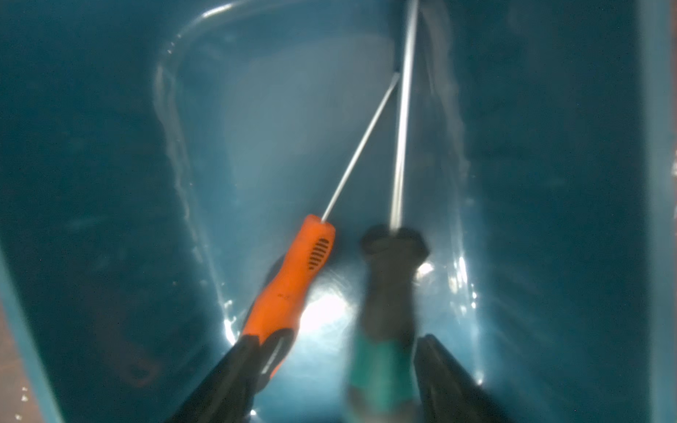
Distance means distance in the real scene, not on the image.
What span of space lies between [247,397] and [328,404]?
70mm

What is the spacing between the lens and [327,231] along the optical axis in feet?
0.363

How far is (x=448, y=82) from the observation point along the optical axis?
0.104 metres

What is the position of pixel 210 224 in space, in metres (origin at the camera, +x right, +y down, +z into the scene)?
(-0.066, 0.006, 0.126)

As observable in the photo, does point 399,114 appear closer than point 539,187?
No

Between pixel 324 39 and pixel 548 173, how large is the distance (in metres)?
0.099

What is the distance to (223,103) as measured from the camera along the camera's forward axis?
0.381ft

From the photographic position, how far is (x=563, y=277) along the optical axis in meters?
0.076

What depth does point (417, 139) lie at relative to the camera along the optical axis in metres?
0.112

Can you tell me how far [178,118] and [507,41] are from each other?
5.41 inches

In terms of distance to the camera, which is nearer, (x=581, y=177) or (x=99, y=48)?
(x=581, y=177)

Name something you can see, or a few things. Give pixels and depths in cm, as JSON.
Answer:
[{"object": "orange screwdriver", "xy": [291, 283], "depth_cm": 10.2}, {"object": "green-and-black screwdriver", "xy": [386, 333], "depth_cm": 9.7}]

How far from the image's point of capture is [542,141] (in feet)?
0.241

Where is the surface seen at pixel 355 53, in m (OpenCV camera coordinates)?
(0.007, -0.066, 0.109)

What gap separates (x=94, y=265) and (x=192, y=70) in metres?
0.086

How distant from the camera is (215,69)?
11.4cm

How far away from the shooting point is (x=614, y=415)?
0.226ft
